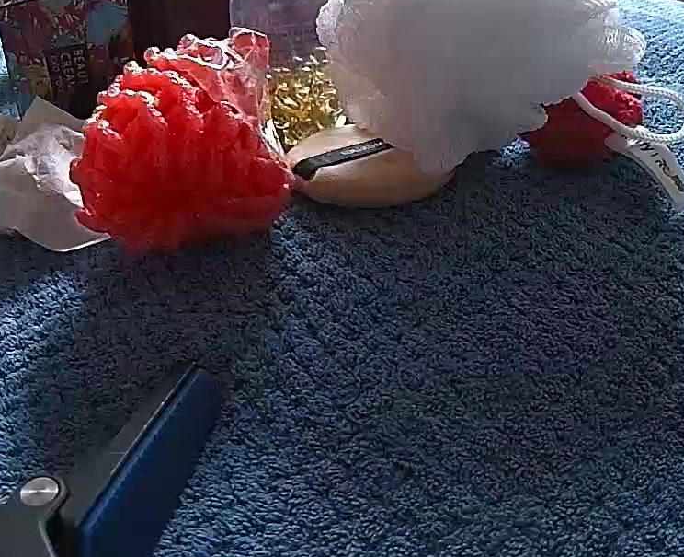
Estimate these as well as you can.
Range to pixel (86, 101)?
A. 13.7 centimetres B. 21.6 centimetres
B. 21.6 centimetres
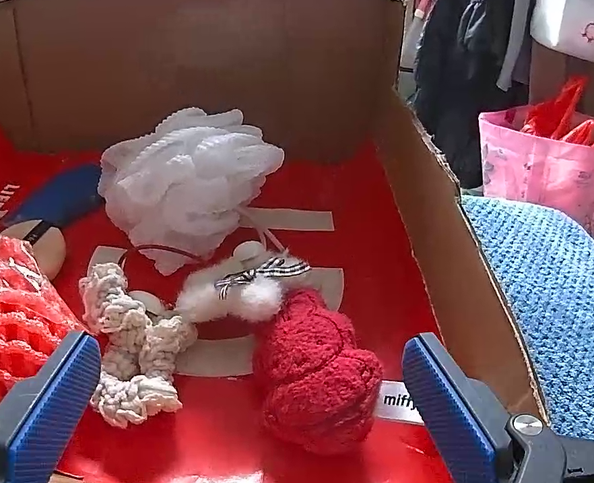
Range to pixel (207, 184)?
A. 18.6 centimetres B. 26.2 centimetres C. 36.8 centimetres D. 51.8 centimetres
A. 18.6 centimetres
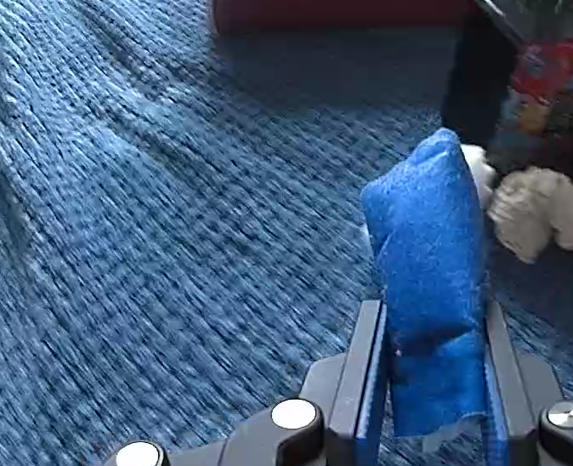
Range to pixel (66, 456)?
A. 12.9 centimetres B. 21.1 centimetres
A. 12.9 centimetres
